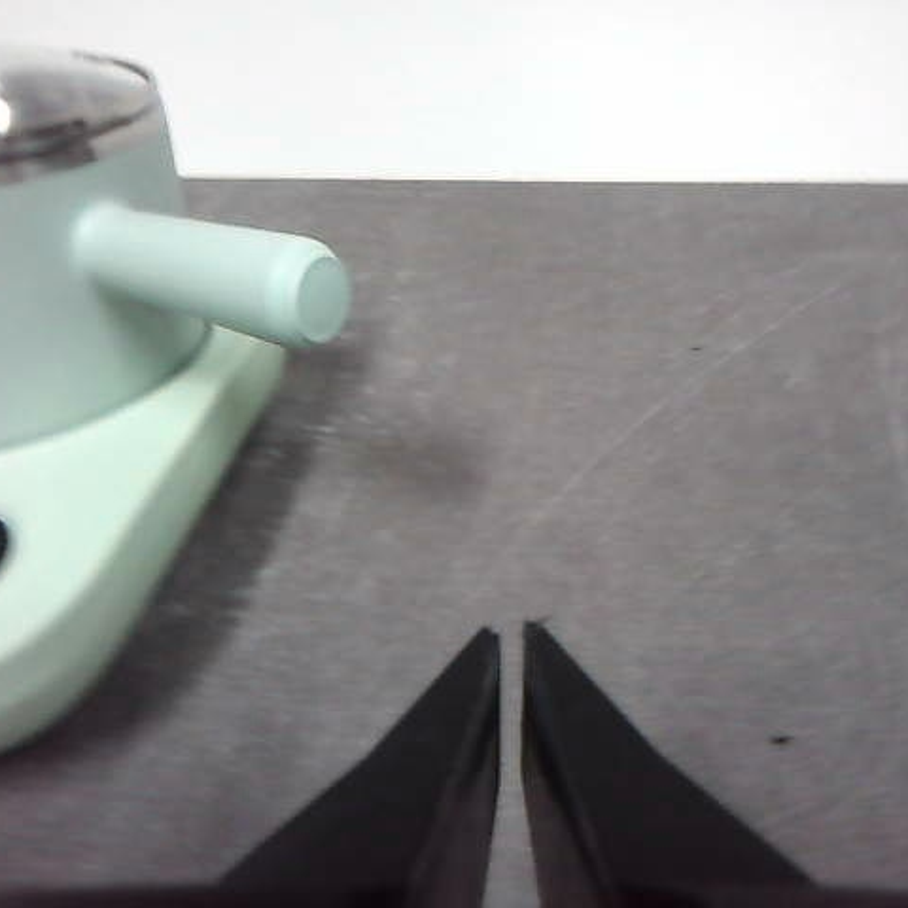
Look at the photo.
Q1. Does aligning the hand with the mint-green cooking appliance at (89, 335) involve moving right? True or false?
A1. false

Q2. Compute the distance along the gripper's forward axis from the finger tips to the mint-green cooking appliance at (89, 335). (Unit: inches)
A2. 6.5 in

